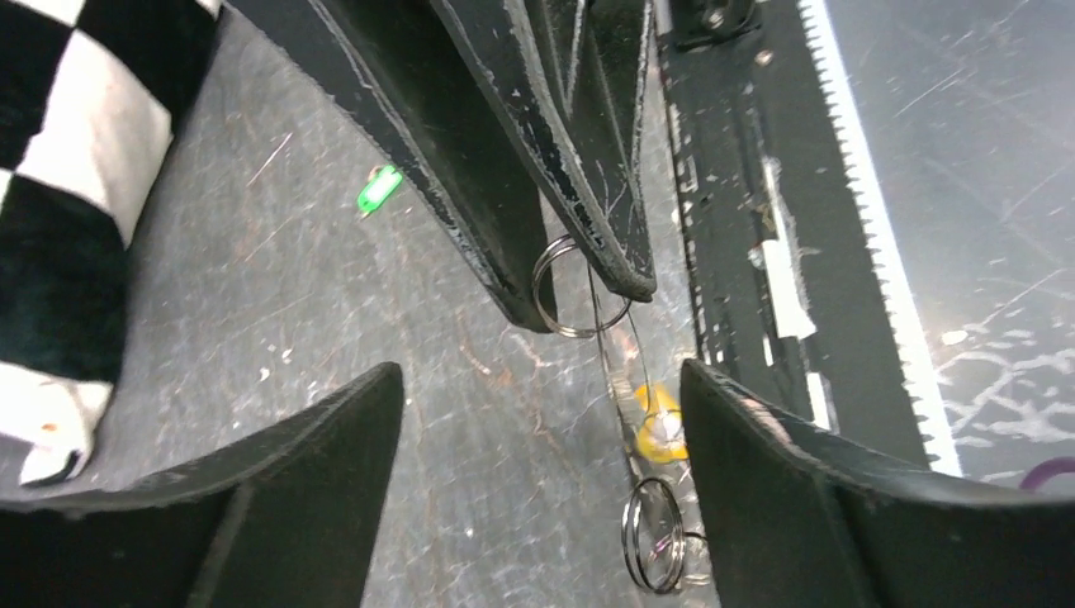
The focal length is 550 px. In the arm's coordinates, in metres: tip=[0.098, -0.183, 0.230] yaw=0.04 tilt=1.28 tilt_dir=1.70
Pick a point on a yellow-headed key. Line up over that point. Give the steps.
Yellow-headed key: at (659, 426)
Going straight down, the gripper lands at: (649, 460)
Error right in the image ~ 0.009 m
Error up in the image ~ 0.021 m
Image right, in the arm's axes = (cos(yaw), sin(yaw)) = (cos(0.04), sin(0.04)) = (0.999, 0.040)
Image up, in the arm's axes = (-sin(yaw), cos(yaw)) = (-0.040, 0.999)
Move = error right * image right + error up * image up = 0.009 * (0.999, 0.040) + 0.021 * (-0.040, 0.999) = (0.008, 0.021) m
Target = tip + move = (0.098, -0.183) + (0.008, 0.021) = (0.106, -0.162) m
Length of the move = sqrt(0.008**2 + 0.021**2) = 0.022 m
Lined up before the move (within 0.02 m)? 0.022 >= 0.02, so no
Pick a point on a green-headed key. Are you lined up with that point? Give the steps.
Green-headed key: at (379, 190)
Going straight down, the gripper lands at: (649, 460)
Error right in the image ~ -0.218 m
Error up in the image ~ 0.242 m
Image right, in the arm's axes = (cos(yaw), sin(yaw)) = (cos(0.04), sin(0.04)) = (0.999, 0.040)
Image up, in the arm's axes = (-sin(yaw), cos(yaw)) = (-0.040, 0.999)
Move = error right * image right + error up * image up = -0.218 * (0.999, 0.040) + 0.242 * (-0.040, 0.999) = (-0.227, 0.233) m
Target = tip + move = (0.098, -0.183) + (-0.227, 0.233) = (-0.129, 0.050) m
Length of the move = sqrt((-0.227)**2 + 0.233**2) = 0.325 m
Lined up (within 0.02 m)? 0.325 >= 0.02, so no
